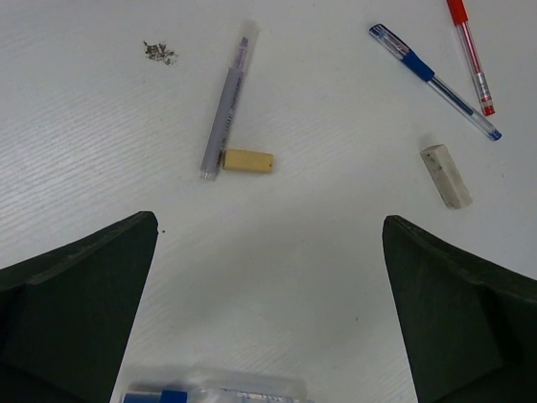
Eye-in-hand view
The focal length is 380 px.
How wide is the beige stub @ x=448, y=179 where the fingers would close on it (centimeters)? Answer in a sentence.
=> That'd be about 2.0 centimetres.
what is distance between the blue pen @ x=385, y=37 and the beige stub @ x=448, y=179
In centimeters, please. Tell me briefly.
=> About 12.4 centimetres.
how long is the beige stub @ x=448, y=179
In centimeters, please. Tell me briefly.
=> About 5.5 centimetres, I think.
Can you tell how far the blue pen @ x=385, y=37 is from the camera (centimeters)? Answer in a sentence.
=> I'd say 30.0 centimetres.
